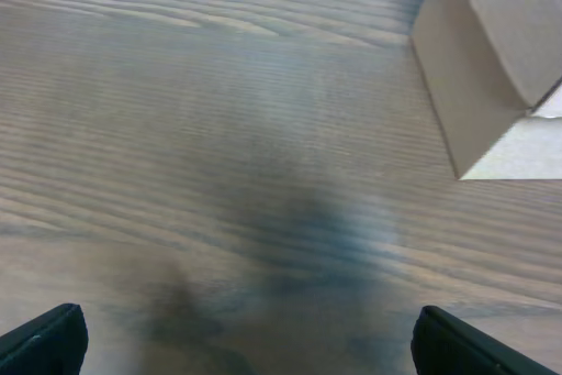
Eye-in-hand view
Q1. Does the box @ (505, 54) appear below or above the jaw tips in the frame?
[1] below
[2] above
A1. [2] above

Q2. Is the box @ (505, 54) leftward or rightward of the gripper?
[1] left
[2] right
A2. [2] right

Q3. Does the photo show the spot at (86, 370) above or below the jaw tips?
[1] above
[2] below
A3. [2] below

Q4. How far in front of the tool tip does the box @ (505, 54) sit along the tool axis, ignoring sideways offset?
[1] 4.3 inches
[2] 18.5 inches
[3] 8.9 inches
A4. [1] 4.3 inches

